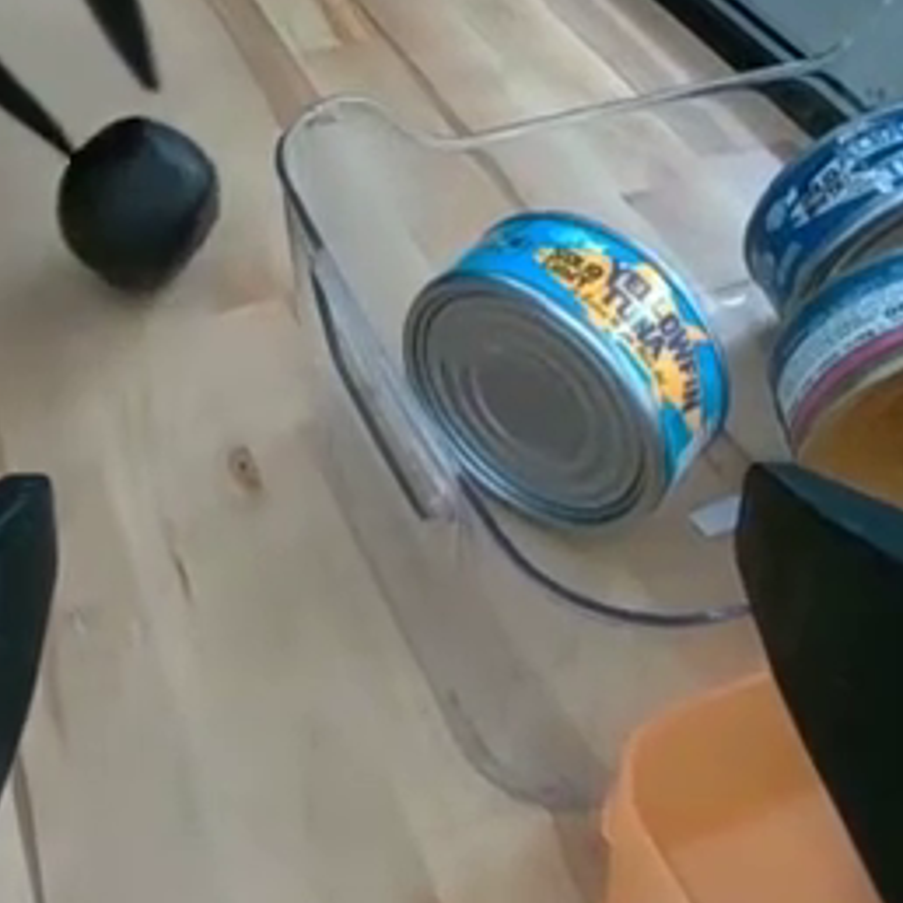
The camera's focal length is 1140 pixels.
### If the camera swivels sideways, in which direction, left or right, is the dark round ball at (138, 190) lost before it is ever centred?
Right.

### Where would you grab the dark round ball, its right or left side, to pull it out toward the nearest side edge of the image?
Left.

